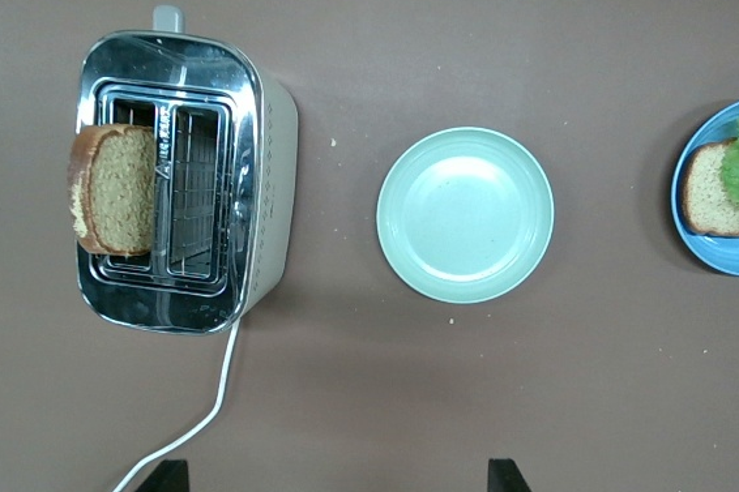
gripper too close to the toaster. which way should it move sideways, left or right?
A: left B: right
B: right
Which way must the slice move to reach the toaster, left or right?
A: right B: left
A: right
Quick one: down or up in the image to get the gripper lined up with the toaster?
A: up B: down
A: up
